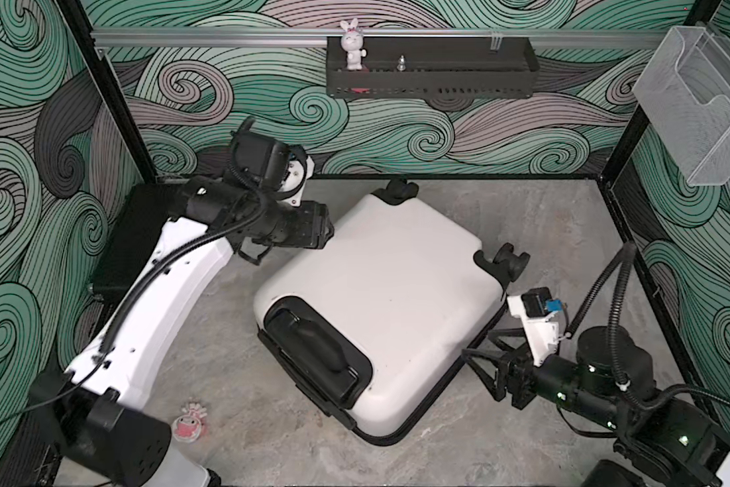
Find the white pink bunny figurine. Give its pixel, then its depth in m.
(352, 38), 0.901 m
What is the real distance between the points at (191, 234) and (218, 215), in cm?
3.3
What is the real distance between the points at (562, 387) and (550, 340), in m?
0.057
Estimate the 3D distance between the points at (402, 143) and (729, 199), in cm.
67.4
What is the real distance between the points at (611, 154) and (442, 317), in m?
0.770
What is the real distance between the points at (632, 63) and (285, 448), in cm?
103.7
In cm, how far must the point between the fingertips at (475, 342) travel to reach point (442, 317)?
6.7
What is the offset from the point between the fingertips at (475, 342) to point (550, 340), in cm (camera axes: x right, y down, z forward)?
7.3, -2.5, -8.8
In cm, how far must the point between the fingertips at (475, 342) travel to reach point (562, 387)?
14.0
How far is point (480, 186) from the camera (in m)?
1.232
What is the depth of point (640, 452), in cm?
50.0
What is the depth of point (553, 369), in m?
0.595
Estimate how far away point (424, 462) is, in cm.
80.7
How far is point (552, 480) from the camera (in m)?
0.790
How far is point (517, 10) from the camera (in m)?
0.945
